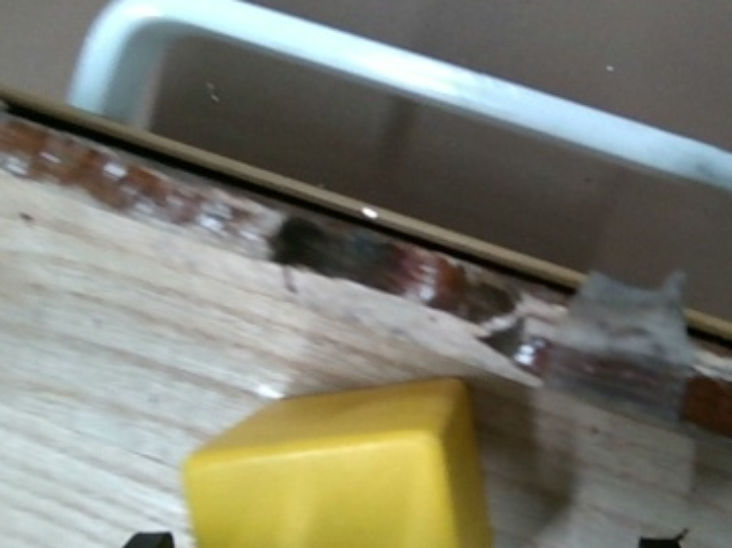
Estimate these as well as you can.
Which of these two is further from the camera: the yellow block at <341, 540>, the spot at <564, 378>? yellow block at <341, 540>
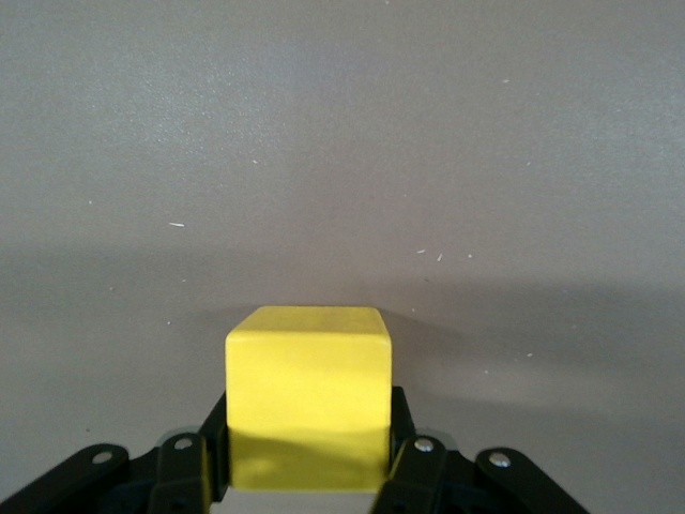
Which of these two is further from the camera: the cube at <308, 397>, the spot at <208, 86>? spot at <208, 86>
